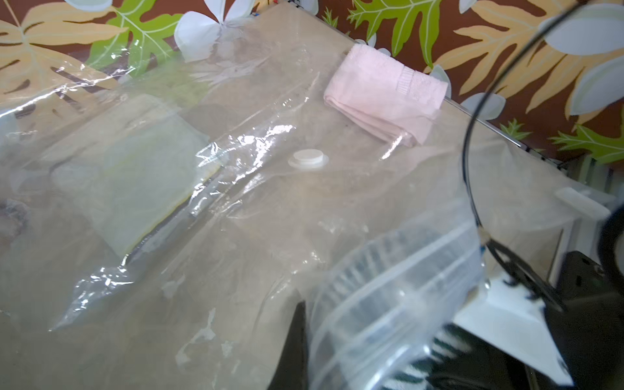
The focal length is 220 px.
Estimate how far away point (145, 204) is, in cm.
28.5
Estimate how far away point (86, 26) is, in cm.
34.2
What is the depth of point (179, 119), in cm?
37.1
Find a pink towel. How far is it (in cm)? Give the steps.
Pixel: (386, 96)
Edges: (335, 73), (433, 120)
Size in pixels = √((433 - 335)² + (120 - 73)²) = 109 px
Actual size ≈ 19.0 cm
Distance = focal length · actual size / size in pixels = 220 · 19.0 / 109 = 38.3 cm
